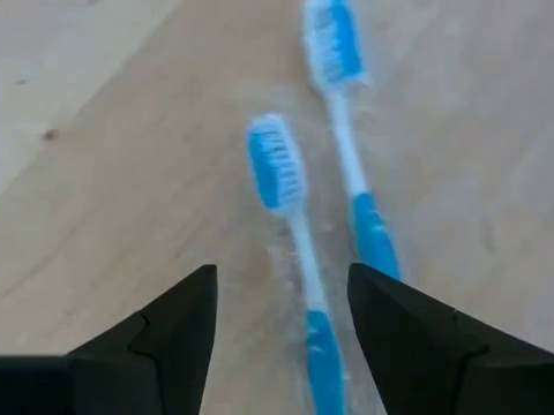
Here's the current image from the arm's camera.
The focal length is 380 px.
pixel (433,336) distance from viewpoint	6.7 centimetres
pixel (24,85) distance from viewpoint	11.8 centimetres
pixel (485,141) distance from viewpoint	13.4 centimetres
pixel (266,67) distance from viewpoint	12.6 centimetres
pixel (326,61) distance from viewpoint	12.5 centimetres
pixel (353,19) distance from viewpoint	12.9 centimetres
